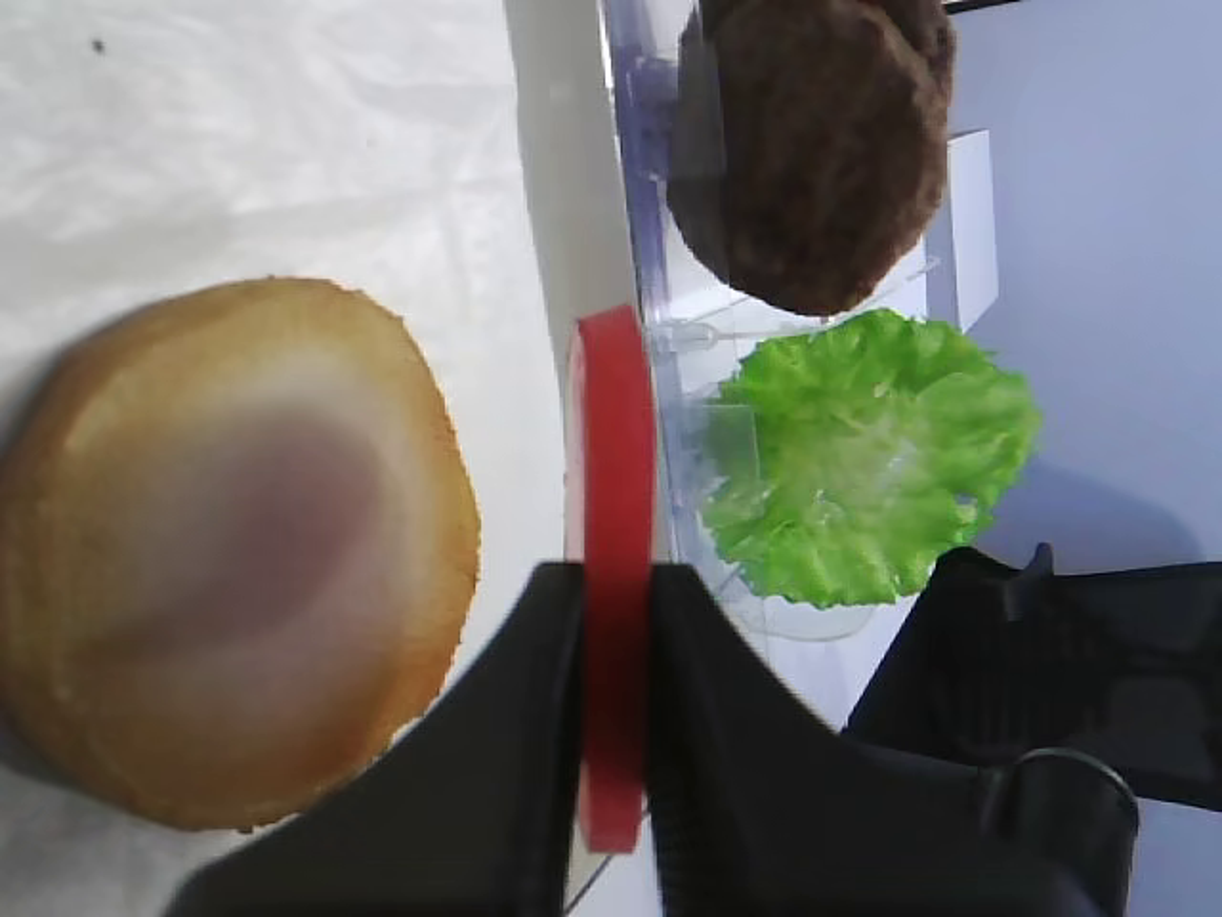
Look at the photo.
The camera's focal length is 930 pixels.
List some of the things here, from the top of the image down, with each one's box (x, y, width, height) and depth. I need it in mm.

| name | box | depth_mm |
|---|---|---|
| white paper sheet | [0, 0, 563, 917] | 162 |
| clear plastic tray | [603, 0, 333, 640] | 316 |
| brown burger patty | [668, 0, 287, 315] | 273 |
| brown burger bun | [0, 279, 479, 550] | 157 |
| green lettuce | [703, 309, 338, 299] | 321 |

